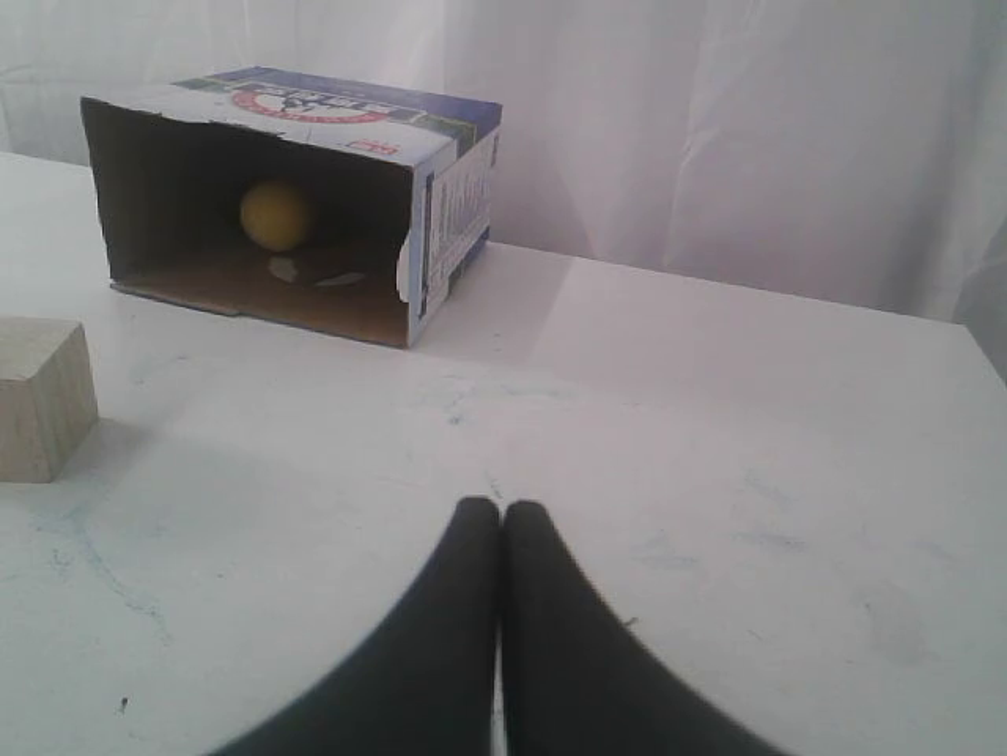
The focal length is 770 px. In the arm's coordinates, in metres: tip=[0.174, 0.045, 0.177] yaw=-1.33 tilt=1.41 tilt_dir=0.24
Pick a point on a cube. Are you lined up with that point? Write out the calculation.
Cube: pixel (40, 399)
Where the gripper would land if it went straight down: below the image
Offset right in the image ≈ -0.212 m
Offset up in the image ≈ 0.228 m
Image right, in the arm's axes = (cos(yaw), sin(yaw)) = (cos(-1.33), sin(-1.33)) = (0.238, -0.971)
Image up, in the arm's axes = (-sin(yaw), cos(yaw)) = (0.971, 0.238)
Move = offset right × image right + offset up × image up = -0.212 × (0.238, -0.971) + 0.228 × (0.971, 0.238) = (0.171, 0.260) m
Target = tip + move = (0.174, 0.045) + (0.171, 0.260) = (0.345, 0.305) m
Distance to move = √(0.171² + 0.260²) = 0.311 m
Lined up (within 0.02 m)? 0.311 ≥ 0.02, so no
